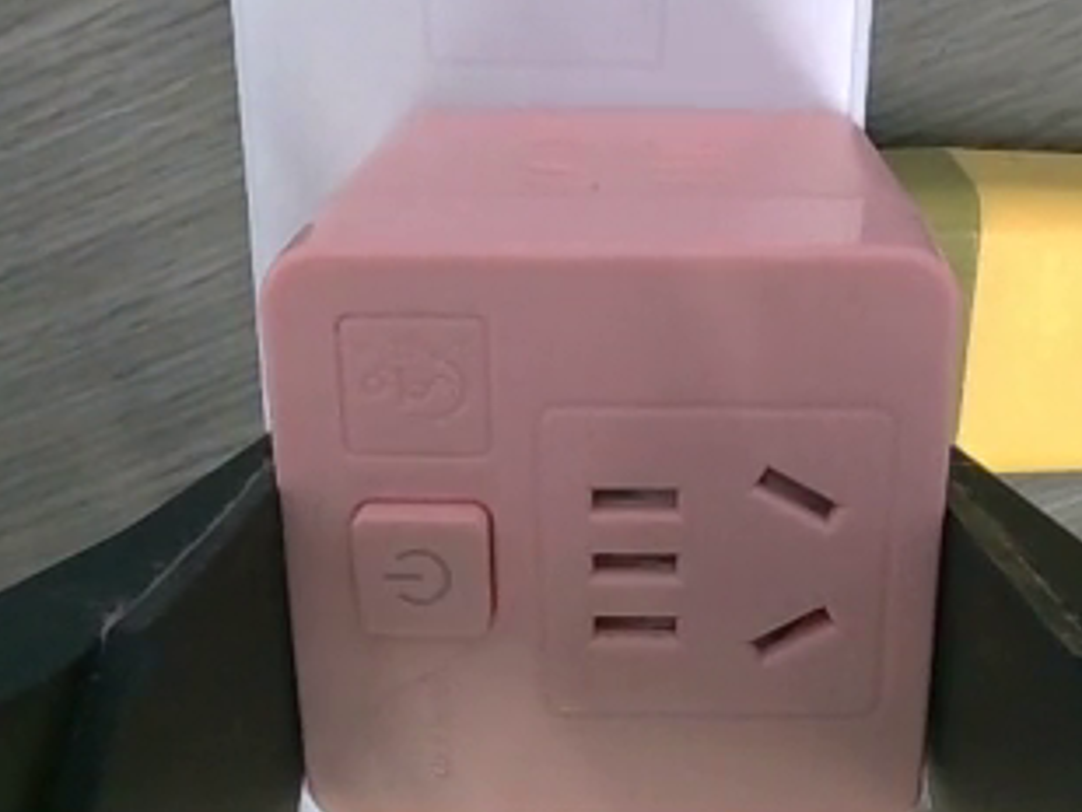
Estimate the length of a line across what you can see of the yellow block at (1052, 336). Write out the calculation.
Actual span ≈ 4.3 cm
Opposite edges: (1052, 152), (1052, 474)
Apparent span = 474 − 152 = 322 px
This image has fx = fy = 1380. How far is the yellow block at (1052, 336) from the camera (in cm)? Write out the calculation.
Distance = focal length × actual span / apparent span = 1380 × 4.3 / 322 = 18.4 cm
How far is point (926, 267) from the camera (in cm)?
11.4
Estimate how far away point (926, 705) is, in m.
0.126
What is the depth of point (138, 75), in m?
0.198
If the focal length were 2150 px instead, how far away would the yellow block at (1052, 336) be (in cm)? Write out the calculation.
Distance = focal length × actual span / apparent span = 2150 × 4.3 / 322 = 28.7 cm
